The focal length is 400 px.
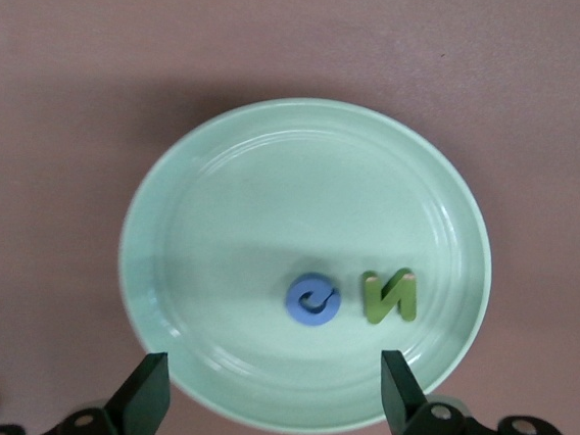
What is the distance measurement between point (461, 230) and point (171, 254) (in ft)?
0.529

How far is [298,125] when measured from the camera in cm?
20.0

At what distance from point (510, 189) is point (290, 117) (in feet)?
0.409

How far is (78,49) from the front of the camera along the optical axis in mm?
206

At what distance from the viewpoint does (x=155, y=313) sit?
23.2cm

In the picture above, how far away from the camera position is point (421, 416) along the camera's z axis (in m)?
0.104

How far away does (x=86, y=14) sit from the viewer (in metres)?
0.200

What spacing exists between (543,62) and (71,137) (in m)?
0.250

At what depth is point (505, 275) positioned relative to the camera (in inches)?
8.85

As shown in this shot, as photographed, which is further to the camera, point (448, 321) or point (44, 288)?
point (44, 288)

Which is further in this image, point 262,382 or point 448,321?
point 262,382

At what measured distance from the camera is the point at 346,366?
245 millimetres

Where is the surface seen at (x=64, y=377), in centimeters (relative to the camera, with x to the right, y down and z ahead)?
(-15.4, 10.9, 27.2)

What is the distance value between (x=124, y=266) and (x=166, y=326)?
1.85 inches

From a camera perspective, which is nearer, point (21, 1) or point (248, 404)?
point (21, 1)

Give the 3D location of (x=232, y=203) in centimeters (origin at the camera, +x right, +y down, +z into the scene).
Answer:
(-3.2, -0.8, 22.1)

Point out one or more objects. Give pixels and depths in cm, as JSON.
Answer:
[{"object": "pale green plate", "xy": [228, 175], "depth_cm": 21.6}]

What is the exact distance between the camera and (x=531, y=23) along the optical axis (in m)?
0.185
